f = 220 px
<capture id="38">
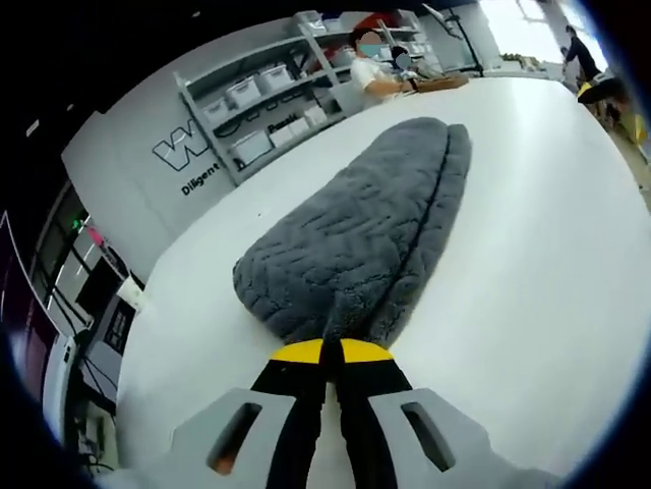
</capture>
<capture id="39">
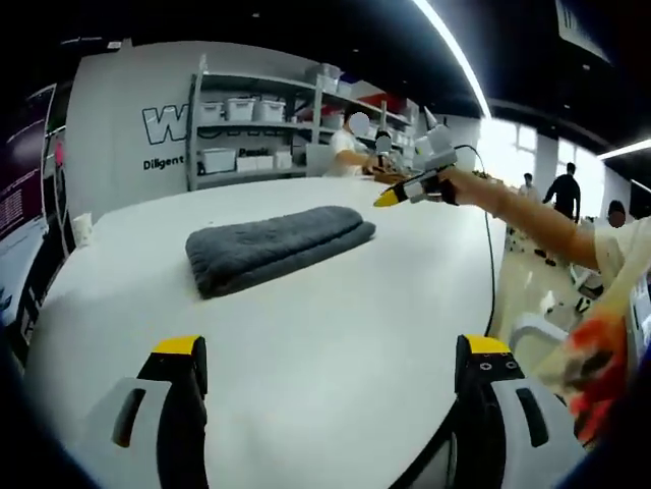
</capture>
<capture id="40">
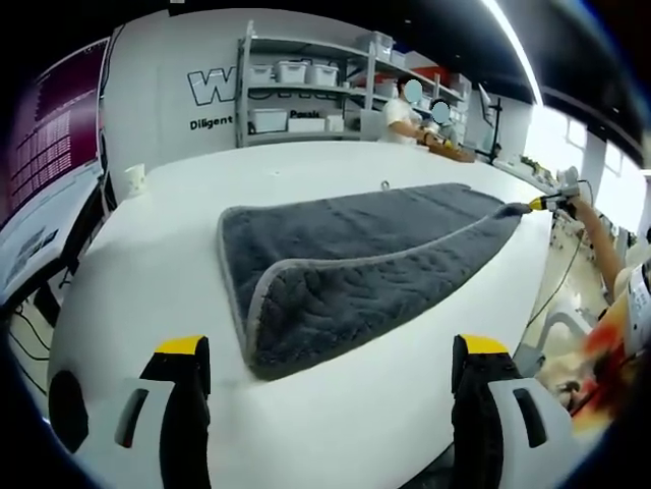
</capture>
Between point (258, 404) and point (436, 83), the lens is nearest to point (258, 404).
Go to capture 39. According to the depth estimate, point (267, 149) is 277.6 cm from the camera.
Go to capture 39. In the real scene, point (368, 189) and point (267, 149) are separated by 227.5 cm, point to point.
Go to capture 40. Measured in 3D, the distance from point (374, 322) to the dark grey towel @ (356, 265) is 7.2 cm.
